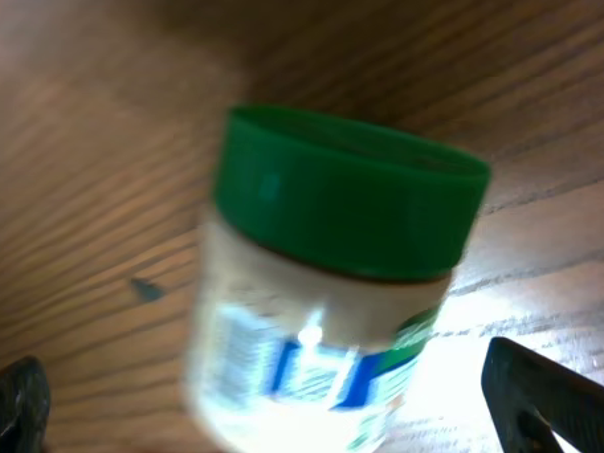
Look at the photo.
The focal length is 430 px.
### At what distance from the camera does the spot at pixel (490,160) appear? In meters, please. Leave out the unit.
0.138

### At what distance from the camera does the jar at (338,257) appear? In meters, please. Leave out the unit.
0.087

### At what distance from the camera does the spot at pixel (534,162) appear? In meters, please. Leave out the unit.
0.136

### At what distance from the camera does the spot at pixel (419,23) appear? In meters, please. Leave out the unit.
0.129

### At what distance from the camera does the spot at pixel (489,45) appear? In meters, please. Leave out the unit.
0.128

